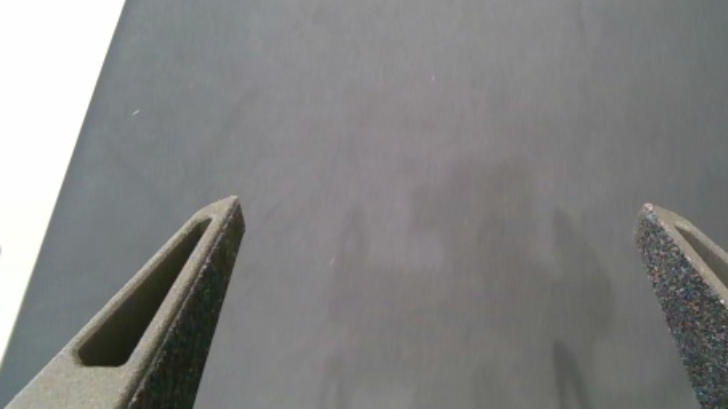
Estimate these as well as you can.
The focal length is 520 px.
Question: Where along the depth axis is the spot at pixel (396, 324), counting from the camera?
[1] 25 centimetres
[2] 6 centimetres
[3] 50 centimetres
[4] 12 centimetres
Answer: 1

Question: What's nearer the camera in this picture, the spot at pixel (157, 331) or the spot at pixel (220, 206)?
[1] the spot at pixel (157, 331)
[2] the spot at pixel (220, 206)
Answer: 1

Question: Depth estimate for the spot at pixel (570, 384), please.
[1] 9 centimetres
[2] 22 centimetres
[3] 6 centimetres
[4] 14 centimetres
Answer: 2

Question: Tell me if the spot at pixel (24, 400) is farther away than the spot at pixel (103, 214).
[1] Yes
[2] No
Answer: 2

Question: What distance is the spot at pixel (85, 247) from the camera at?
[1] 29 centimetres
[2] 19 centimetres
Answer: 1

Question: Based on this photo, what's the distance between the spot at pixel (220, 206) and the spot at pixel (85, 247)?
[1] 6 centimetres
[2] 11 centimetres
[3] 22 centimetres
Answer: 3

